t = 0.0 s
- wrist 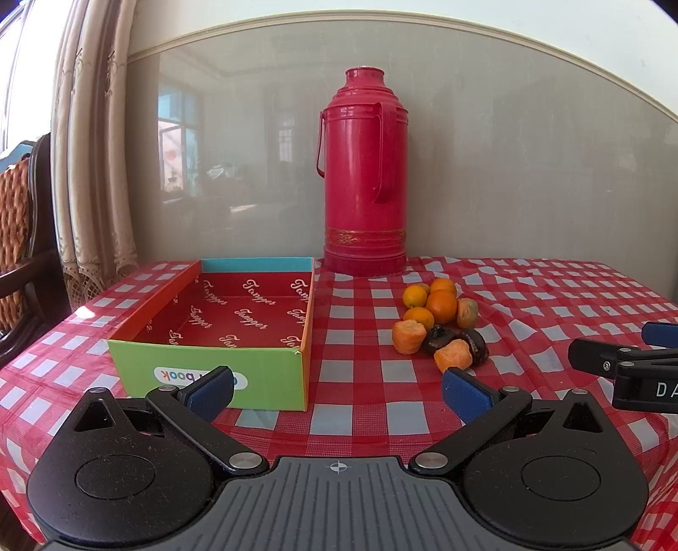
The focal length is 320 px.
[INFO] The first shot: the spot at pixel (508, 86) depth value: 53 cm
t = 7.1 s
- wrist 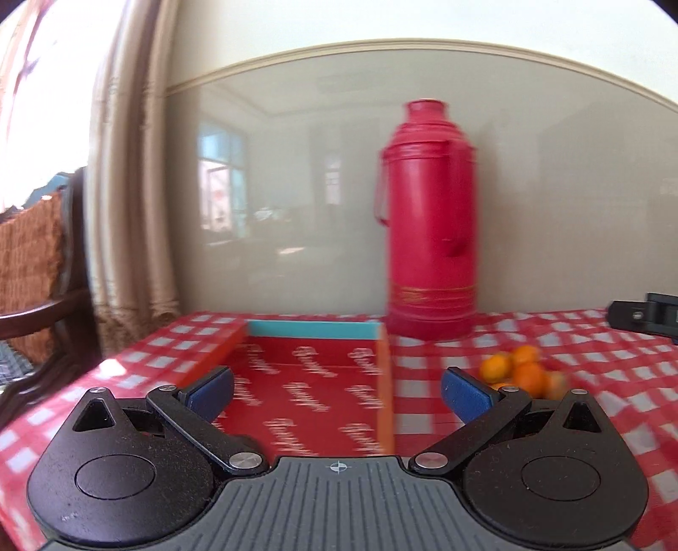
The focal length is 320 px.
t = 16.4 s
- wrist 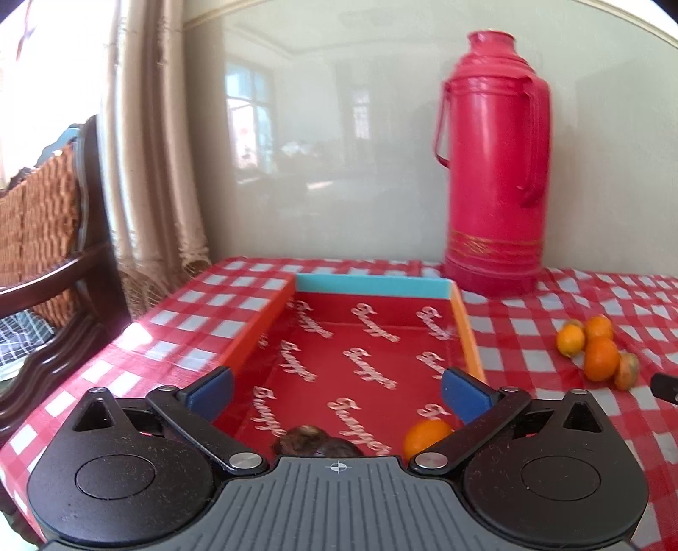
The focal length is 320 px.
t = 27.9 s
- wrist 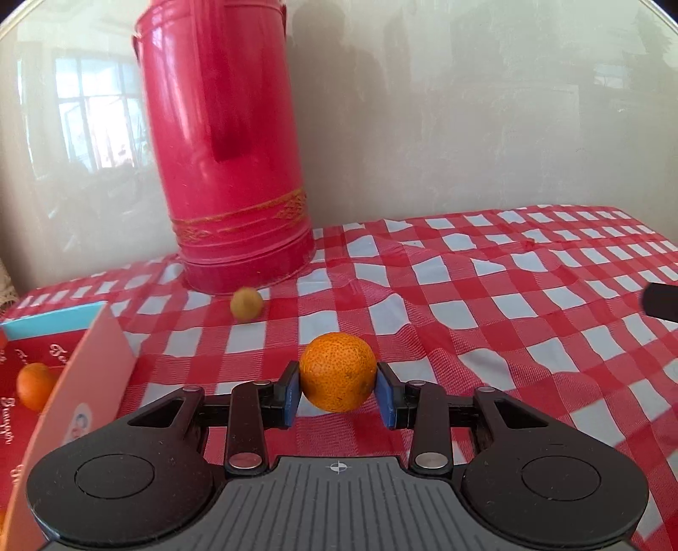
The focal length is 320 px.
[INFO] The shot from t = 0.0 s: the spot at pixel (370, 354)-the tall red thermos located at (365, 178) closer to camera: the spot at pixel (370, 354)
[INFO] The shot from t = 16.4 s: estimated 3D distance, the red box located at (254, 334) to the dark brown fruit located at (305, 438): 10 cm
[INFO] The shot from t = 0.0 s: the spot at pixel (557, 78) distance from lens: 50 cm
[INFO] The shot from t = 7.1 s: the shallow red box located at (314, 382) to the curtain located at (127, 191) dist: 56 cm
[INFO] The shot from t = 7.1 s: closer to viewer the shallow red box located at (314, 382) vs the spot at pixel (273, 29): the shallow red box located at (314, 382)
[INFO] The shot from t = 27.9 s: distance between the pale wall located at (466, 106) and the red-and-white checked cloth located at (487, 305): 30 cm
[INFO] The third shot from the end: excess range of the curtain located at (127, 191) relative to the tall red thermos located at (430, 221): 12 cm
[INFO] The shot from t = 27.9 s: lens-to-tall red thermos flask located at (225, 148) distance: 22 cm
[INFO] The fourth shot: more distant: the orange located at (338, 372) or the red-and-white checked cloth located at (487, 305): the red-and-white checked cloth
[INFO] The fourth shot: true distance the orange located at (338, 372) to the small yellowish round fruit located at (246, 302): 15 cm
